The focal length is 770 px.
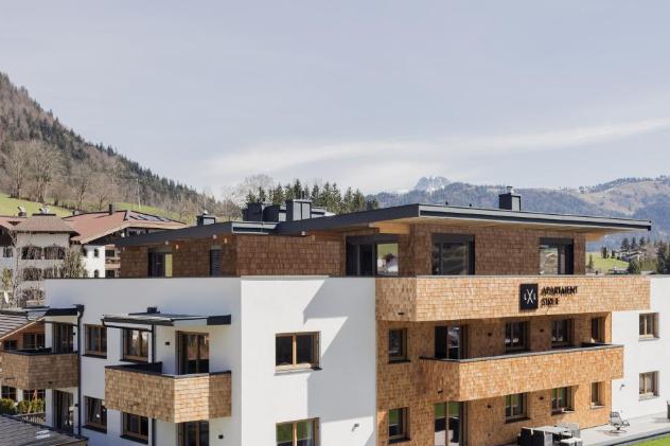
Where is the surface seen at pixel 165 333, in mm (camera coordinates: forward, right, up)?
(24239, -5292, -3465)

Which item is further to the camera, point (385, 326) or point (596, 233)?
point (596, 233)

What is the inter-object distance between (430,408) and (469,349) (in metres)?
2.56

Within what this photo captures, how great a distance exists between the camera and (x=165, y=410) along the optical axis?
69.3 ft

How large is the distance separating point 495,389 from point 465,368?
5.54ft

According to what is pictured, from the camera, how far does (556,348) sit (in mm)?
29973

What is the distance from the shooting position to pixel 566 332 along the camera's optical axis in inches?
1203

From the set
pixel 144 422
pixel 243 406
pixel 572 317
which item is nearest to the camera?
pixel 243 406

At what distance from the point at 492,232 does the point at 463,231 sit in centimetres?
131

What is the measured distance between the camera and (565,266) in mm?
30453

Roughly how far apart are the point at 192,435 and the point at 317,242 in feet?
25.4

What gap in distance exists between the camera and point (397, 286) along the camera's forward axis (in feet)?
77.8

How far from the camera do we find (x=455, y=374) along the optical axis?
943 inches

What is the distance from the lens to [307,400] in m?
22.8

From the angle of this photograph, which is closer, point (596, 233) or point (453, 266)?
point (453, 266)

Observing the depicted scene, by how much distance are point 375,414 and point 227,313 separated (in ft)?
19.7

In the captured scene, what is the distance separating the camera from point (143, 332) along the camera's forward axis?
25.4 metres

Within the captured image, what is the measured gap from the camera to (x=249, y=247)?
26575 mm

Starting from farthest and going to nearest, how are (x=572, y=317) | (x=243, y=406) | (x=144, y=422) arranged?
(x=572, y=317), (x=144, y=422), (x=243, y=406)

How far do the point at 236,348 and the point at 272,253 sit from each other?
5543mm

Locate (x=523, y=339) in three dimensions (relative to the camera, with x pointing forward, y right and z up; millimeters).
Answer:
(28702, 7082, -4392)

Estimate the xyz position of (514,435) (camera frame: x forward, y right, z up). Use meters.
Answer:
(27.74, 6.57, -7.80)

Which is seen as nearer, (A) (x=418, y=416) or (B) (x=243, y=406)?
(B) (x=243, y=406)
